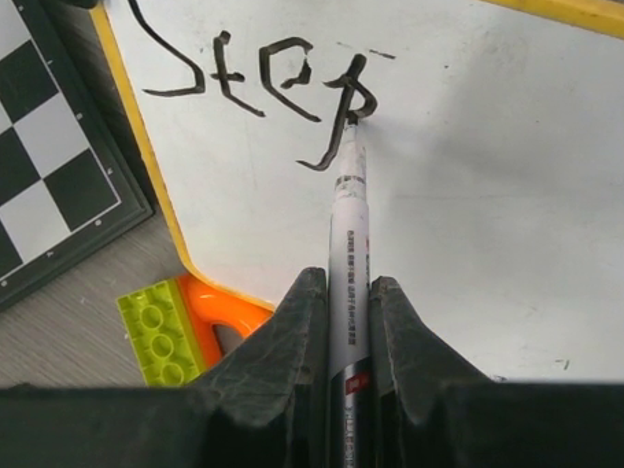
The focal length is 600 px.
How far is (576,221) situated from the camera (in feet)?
0.565

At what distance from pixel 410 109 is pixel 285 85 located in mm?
39

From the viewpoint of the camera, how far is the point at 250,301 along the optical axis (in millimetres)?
314

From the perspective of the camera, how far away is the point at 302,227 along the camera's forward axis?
0.234 metres

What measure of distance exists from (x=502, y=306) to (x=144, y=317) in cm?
18.9

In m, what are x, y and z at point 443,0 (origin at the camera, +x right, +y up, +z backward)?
(0.030, 0.054, -0.133)

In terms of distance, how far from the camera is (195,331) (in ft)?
1.061

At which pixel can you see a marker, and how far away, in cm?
(350, 224), 14.6 cm

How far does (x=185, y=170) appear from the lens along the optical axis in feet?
0.774

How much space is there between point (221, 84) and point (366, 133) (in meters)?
0.049

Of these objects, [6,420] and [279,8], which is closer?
[6,420]

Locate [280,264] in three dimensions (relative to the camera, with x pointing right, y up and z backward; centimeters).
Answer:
(-1.3, -1.3, -26.6)

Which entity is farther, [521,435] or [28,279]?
[28,279]

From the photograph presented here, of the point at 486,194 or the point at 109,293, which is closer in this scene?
the point at 486,194

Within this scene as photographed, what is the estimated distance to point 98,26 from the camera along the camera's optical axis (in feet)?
0.629

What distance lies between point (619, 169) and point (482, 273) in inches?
2.86

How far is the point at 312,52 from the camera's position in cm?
16.2

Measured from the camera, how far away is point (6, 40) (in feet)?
1.137
